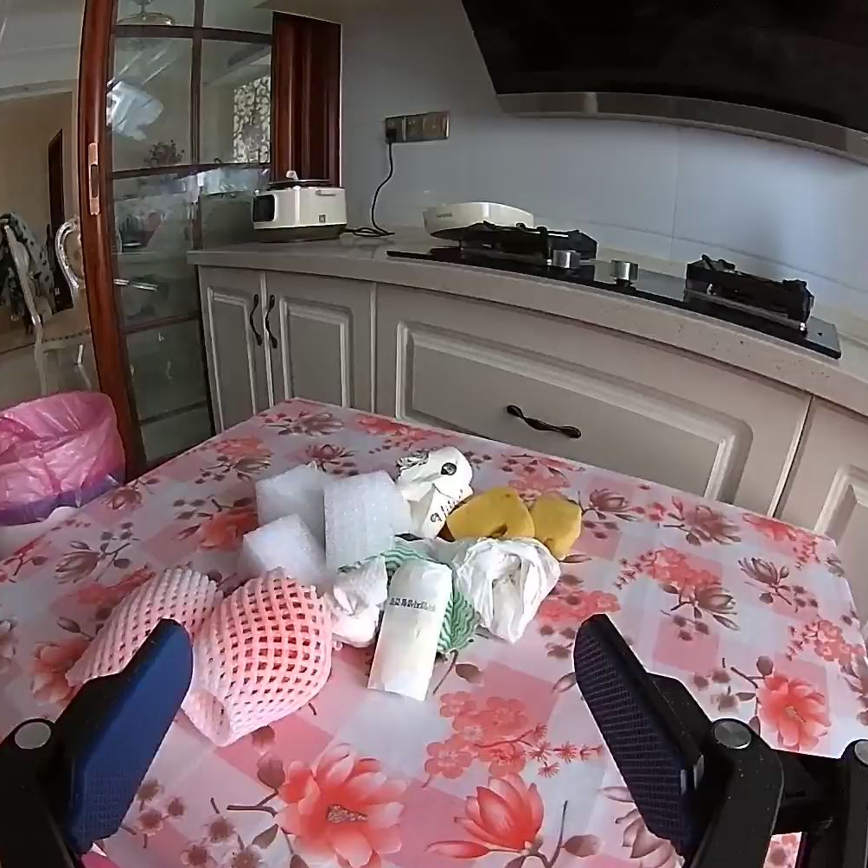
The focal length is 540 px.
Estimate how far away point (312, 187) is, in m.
1.333
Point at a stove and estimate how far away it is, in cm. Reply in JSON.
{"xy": [715, 290], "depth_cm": 67.2}
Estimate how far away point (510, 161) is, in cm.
118.2
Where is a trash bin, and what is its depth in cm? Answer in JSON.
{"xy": [33, 458], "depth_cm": 48.4}
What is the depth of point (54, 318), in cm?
241.4
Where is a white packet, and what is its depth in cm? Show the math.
Position in the image: (422, 587)
Edges: (396, 692), (427, 561)
Size in pixels = sqrt((427 - 396)**2 + (692 - 561)**2) = 135 px
True size ~ 9.1 cm
Distance from the camera = focal length * true size / size in pixels = 540 * 9.1 / 135 = 36.4 cm
